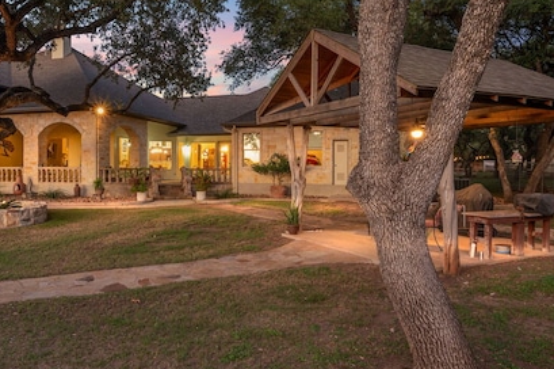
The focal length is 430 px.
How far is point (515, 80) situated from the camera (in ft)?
29.4

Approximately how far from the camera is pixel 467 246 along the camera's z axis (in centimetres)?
983

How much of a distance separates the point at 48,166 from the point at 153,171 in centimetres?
590

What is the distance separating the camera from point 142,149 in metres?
22.0

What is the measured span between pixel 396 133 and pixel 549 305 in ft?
13.2

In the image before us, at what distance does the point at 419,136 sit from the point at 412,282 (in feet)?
32.7

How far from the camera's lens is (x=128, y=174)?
18481 millimetres

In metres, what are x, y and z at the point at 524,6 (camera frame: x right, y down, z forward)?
(7.93, -5.79, 14.56)

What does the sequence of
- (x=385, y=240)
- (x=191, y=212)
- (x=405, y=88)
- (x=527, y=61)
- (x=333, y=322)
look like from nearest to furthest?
(x=385, y=240) < (x=333, y=322) < (x=405, y=88) < (x=191, y=212) < (x=527, y=61)

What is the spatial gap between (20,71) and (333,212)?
17.2 metres

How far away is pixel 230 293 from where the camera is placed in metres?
6.15

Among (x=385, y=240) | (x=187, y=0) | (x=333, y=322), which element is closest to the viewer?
(x=385, y=240)

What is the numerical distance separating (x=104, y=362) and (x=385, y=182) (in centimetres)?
308

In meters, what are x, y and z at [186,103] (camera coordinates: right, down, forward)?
(-5.98, -5.26, 27.08)

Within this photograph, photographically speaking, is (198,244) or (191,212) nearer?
(198,244)

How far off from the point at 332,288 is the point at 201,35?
34.3 ft

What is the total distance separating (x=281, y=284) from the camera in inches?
263

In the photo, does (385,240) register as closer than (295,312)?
Yes

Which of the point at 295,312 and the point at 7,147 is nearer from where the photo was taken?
the point at 295,312

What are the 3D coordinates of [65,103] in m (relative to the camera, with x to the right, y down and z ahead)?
(-9.43, -3.59, 17.91)

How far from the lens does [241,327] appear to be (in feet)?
16.2

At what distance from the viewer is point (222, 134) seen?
23.3 meters

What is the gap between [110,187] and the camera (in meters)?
18.2
